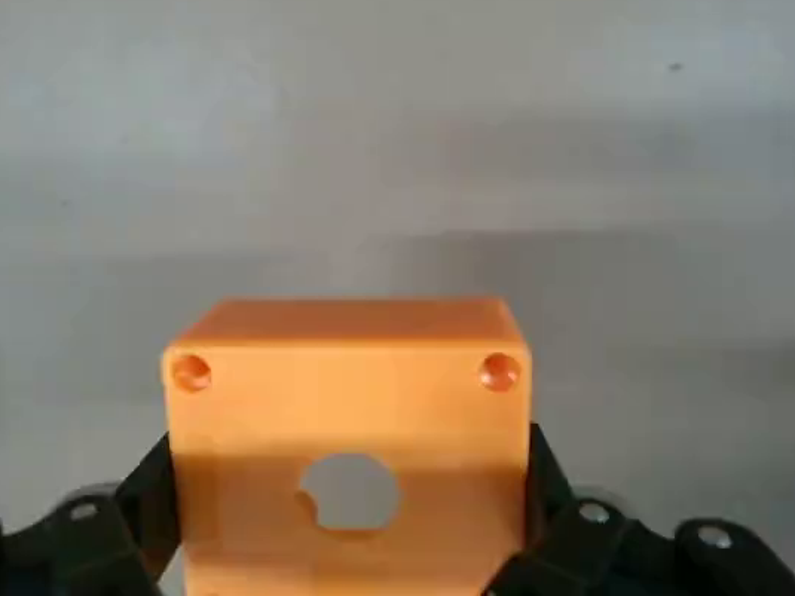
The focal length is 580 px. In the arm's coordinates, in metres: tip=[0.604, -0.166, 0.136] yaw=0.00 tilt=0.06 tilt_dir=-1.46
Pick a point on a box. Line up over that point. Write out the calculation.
Box: at (348, 418)
Going straight down, the gripper lands at: (378, 297)
Error right in the image ≈ 0.000 m
Error up in the image ≈ 0.023 m (measured parallel to the ground, though from here the point appears below the landing spot)
Image right, in the arm's axes = (cos(yaw), sin(yaw)) = (cos(0.00), sin(0.00)) = (1.000, 0.000)
Image up, in the arm's axes = (-sin(yaw), cos(yaw)) = (0.000, 1.000)
Move = error right × image right + error up × image up = 0.000 × (1.000, 0.000) + 0.023 × (0.000, 1.000) = (0.000, 0.023) m
New position = tip + move = (0.604, -0.166) + (0.000, 0.023) = (0.604, -0.143) m
Distance to move = √(0.000² + 0.023²) = 0.023 m
Already lined up (within 0.02 m)? 0.023 ≥ 0.02, so no
